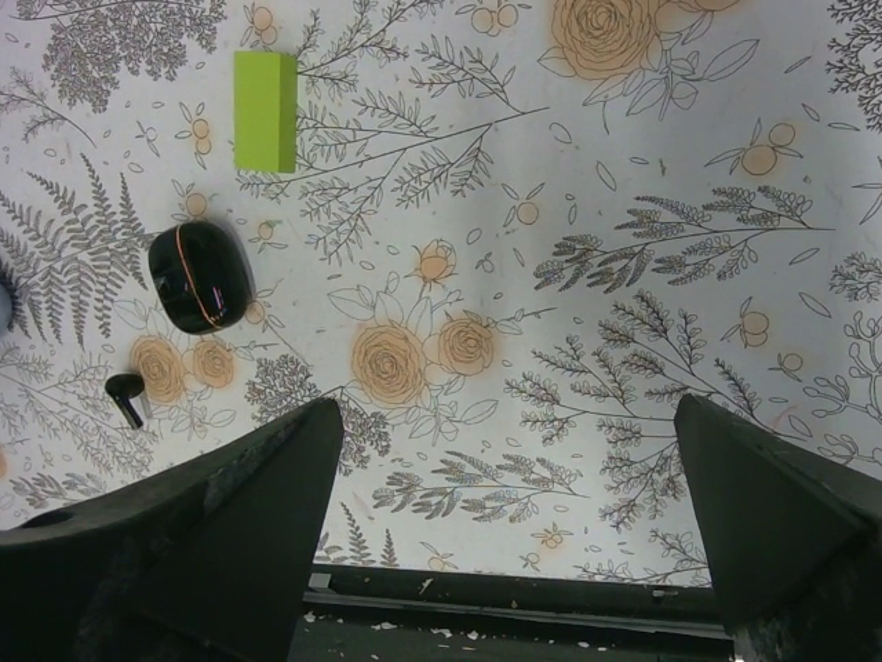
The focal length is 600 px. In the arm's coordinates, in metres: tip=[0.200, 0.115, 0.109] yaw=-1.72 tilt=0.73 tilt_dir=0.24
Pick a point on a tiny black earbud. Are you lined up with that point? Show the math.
Tiny black earbud: pixel (126, 385)
Spot straight below the gripper: (593, 331)
Gap right in the picture ≈ -0.256 m
Gap up in the picture ≈ -0.045 m
Picture right, in the arm's axes = (cos(yaw), sin(yaw)) = (cos(-1.72), sin(-1.72)) = (-0.149, -0.989)
Picture up, in the arm's axes = (-sin(yaw), cos(yaw)) = (0.989, -0.149)
Move = gap right × picture right + gap up × picture up = -0.256 × (-0.149, -0.989) + (-0.045) × (0.989, -0.149) = (-0.006, 0.260) m
Target = tip + move = (0.200, 0.115) + (-0.006, 0.260) = (0.194, 0.375) m
Distance to move = √((-0.006)² + 0.260²) = 0.260 m
Lined up (within 0.02 m)? 0.260 ≥ 0.02, so no
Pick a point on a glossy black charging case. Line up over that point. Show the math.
Glossy black charging case: pixel (199, 272)
Spot straight below the gripper: (593, 331)
Gap right in the picture ≈ -0.181 m
Gap up in the picture ≈ 0.021 m
Picture right, in the arm's axes = (cos(yaw), sin(yaw)) = (cos(-1.72), sin(-1.72)) = (-0.149, -0.989)
Picture up, in the arm's axes = (-sin(yaw), cos(yaw)) = (0.989, -0.149)
Move = gap right × picture right + gap up × picture up = -0.181 × (-0.149, -0.989) + 0.021 × (0.989, -0.149) = (0.048, 0.176) m
Target = tip + move = (0.200, 0.115) + (0.048, 0.176) = (0.248, 0.291) m
Distance to move = √(0.048² + 0.176²) = 0.182 m
Lined up before moving (within 0.02 m)? 0.182 ≥ 0.02, so no
